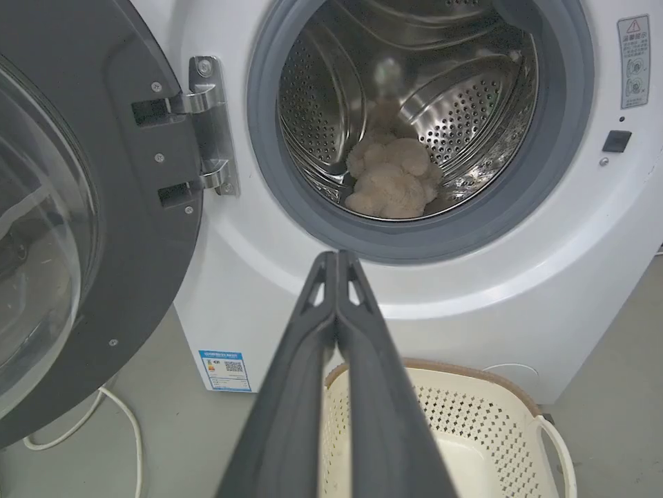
Operator: How far into the scene is point column 629, row 254, counting from the camera? (in centimeters)
Robot: 37.3cm
Operator: Say whether point column 493, row 230 is located less than 16cm from the camera that shot this.
Robot: nope
Operator: Let me know whether point column 117, row 386 is farther from the camera than 100cm.
Robot: nope
